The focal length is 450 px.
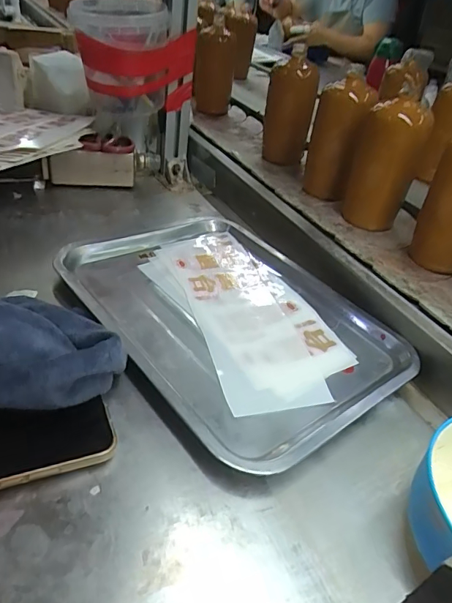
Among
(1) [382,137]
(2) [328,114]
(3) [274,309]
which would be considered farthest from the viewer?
(2) [328,114]

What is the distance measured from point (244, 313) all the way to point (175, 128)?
16.88 inches

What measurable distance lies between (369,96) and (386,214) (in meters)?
0.183

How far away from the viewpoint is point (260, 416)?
0.383 m

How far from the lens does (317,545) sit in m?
0.305

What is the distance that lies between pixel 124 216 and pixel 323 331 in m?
0.332

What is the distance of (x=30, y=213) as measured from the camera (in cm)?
62.5

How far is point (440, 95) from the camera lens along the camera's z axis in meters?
0.818

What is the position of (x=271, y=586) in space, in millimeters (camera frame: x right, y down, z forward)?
(29, 178, 280)

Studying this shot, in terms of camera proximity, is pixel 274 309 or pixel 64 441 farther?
pixel 274 309

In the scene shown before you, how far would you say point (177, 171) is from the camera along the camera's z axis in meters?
0.796

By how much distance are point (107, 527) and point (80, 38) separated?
0.631 m

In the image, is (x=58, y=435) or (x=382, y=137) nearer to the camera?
(x=58, y=435)

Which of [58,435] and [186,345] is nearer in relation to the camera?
[58,435]

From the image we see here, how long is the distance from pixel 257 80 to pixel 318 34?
82.7cm

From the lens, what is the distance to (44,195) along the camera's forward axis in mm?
696

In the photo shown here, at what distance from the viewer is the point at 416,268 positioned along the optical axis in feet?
1.974

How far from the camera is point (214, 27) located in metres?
1.094

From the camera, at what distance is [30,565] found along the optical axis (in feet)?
0.878

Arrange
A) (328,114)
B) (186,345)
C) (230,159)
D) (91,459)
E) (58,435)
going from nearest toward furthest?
1. (91,459)
2. (58,435)
3. (186,345)
4. (328,114)
5. (230,159)

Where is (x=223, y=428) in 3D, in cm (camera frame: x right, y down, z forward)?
(-0.2, 10.4, 36.5)

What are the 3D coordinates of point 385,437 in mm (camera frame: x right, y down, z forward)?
(141, 120, 394)

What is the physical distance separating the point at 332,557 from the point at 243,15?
1636 millimetres
